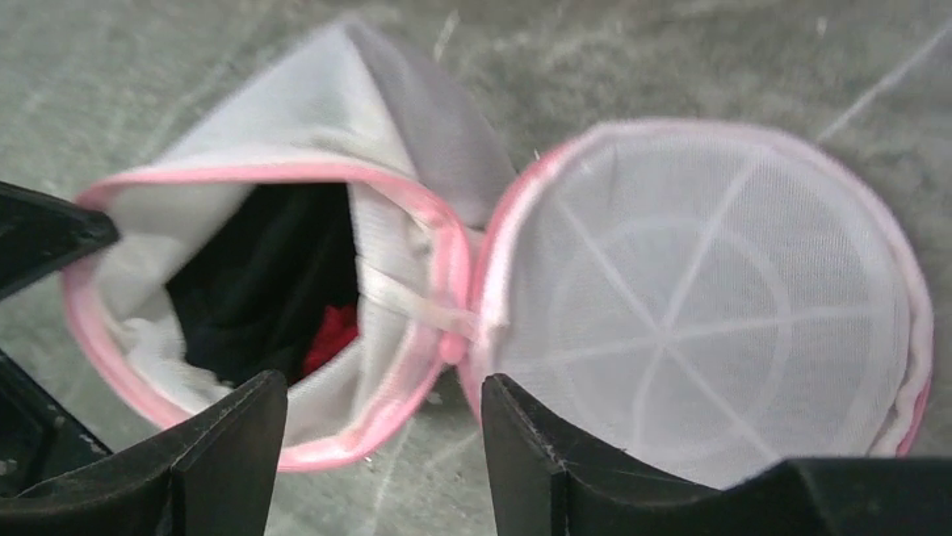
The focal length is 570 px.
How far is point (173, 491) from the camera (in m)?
0.08
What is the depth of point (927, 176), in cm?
20.9
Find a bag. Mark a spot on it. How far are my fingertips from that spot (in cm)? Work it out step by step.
Where the fingertips would meet: pixel (383, 384), depth ≈ 14.9 cm
Bag: pixel (679, 279), depth ≈ 20.8 cm
Forward = object depth - fingertip depth = 20.8 - 14.9 = 5.9 cm
Right of the fingertips ≈ 10.6 cm
Down from the fingertips ≈ -3.1 cm
Straight-line distance = √(forward² + right² + down²) = √(5.9² + 10.6² + (-3.1)²) = 12.5 cm
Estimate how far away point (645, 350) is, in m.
0.21
